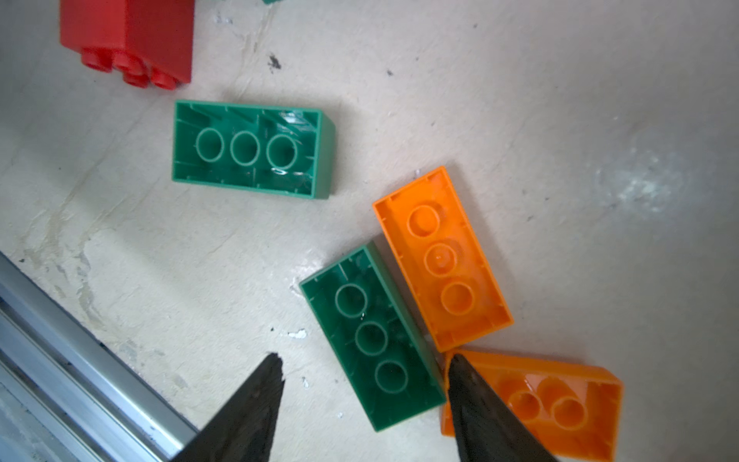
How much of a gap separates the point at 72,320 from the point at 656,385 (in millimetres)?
302

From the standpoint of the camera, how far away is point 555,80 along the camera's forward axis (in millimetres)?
104

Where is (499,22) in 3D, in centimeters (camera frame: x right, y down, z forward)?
(5.5, -7.8, 10.6)

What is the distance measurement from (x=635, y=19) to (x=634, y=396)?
14.0 cm

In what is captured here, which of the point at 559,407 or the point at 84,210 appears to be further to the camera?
the point at 84,210

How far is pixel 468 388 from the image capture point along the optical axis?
0.078m

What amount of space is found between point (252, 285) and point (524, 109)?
0.146 metres

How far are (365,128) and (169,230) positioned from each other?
11.6 cm

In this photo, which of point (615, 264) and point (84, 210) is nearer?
point (615, 264)

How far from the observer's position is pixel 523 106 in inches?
4.20

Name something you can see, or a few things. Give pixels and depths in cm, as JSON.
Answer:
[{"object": "green brick", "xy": [372, 336], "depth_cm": 11.1}, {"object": "orange brick", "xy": [442, 260], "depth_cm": 10.9}, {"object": "red brick", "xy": [128, 35], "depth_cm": 10.3}]

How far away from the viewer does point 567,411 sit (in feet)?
0.338

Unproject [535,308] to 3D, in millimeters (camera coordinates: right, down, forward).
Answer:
(74, 33, 113)

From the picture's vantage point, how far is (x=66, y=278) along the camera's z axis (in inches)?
6.07

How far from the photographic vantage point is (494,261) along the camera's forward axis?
0.375ft

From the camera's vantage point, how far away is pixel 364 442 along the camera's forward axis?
13.1 centimetres

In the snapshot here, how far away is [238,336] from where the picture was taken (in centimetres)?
13.8

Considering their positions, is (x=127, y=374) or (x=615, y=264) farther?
(x=127, y=374)
